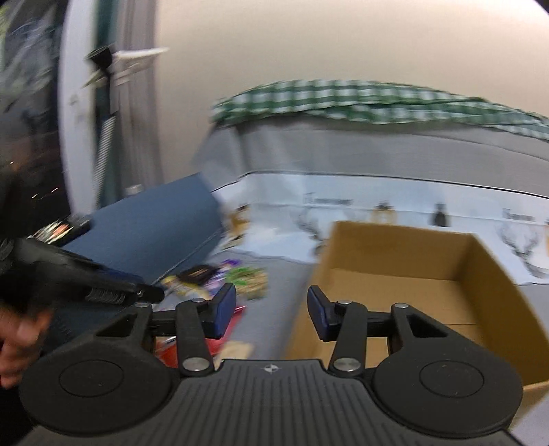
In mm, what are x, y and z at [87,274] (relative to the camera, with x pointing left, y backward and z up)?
(143, -159, -34)

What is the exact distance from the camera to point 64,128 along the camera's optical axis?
0.802m

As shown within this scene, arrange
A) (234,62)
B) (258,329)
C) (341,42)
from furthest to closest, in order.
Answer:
(234,62) → (341,42) → (258,329)

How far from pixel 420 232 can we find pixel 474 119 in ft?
1.499

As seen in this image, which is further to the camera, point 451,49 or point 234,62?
point 234,62

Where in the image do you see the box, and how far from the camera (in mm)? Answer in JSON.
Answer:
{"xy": [412, 281], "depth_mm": 433}

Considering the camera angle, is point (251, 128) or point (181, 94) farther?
point (181, 94)

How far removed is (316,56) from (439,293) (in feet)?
2.648

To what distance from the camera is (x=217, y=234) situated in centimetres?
67.4

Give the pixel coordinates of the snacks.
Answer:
(223, 278)

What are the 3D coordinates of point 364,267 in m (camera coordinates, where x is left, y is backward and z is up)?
(-0.177, -0.465, -0.070)

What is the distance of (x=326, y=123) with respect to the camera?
2.133 ft

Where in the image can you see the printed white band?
(412, 206)

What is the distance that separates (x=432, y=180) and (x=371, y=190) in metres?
0.183

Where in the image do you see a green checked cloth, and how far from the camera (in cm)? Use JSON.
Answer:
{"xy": [360, 100], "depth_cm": 60.3}

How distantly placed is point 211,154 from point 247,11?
0.629m

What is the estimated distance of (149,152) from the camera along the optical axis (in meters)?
0.968

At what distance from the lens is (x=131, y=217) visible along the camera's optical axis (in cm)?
43.4

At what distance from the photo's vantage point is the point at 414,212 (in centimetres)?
61.1

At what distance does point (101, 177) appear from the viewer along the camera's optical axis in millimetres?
697

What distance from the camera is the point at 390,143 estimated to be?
0.609m
